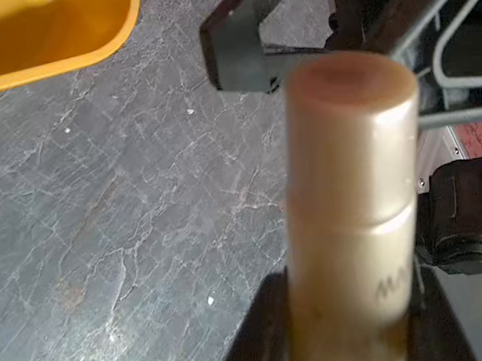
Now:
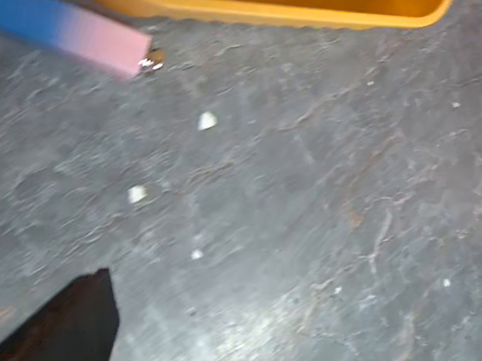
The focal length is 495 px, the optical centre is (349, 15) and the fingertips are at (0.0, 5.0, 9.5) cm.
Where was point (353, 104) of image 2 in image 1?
[45, 165]
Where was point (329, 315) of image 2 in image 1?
out of view
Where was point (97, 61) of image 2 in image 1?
out of view
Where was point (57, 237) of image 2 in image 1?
out of view
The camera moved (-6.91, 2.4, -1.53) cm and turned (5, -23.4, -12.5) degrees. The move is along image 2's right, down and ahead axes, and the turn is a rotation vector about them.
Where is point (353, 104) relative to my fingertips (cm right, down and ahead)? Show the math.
Match in image 1: (45, 165)
Lens distortion: small
Without the rotation = (45, 165) rotated by (-5, 23.4, 12.5) degrees = (248, 146)
Disparity in x = 248 - 353 = -105 px
Pixels from centre = 248 - 349 = -101 px
Depth = (focal length × move right - pixels from centre × move ahead) / disparity = (495 × (-6.91) - (-101) × (-1.53)) / (-105) = (-3420.45 - 154.53) / (-105) = -3574.98 / (-105) = 34.0 cm
Right of the camera ≈ 0.3 cm
Down from the camera ≈ 5.7 cm
Offset = (right, down, depth) - fingertips = (0.3, 5.7, 34.0) - (0.0, 5.0, 9.5) = (0.3, 0.7, 24.5) cm
If I closed now, would that point be between the fingertips? no
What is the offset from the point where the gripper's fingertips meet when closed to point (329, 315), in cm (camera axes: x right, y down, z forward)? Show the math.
Match in image 1: out of view, so can't triangulate
Depth ≈ 29.8 cm
Right of the camera ≈ -1.2 cm
Down from the camera ≈ 17.0 cm
Offset = (right, down, depth) - fingertips = (-1.2, 17.0, 29.8) - (0.0, 5.0, 9.5) = (-1.2, 12.0, 20.3) cm
If I closed now, would that point be between the fingertips? no
